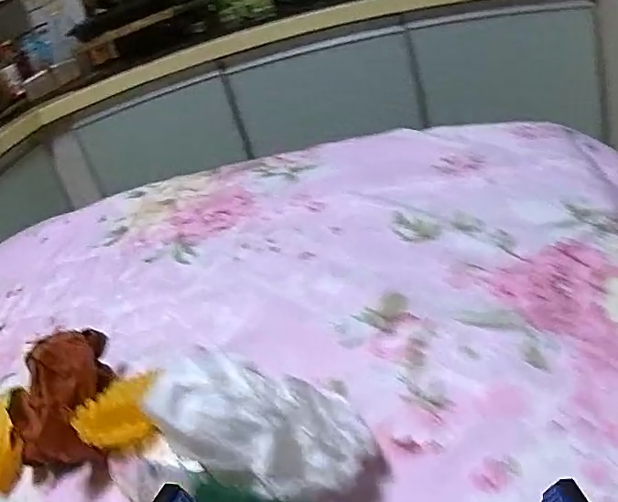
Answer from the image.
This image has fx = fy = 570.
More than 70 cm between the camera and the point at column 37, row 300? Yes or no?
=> No.
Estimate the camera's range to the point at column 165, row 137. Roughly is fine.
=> 116 cm.
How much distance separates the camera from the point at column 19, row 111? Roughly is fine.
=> 134 cm.
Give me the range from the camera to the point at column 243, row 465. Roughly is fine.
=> 18 cm.
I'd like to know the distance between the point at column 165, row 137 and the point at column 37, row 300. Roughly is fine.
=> 77 cm.
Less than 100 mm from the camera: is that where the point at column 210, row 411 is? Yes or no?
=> No.
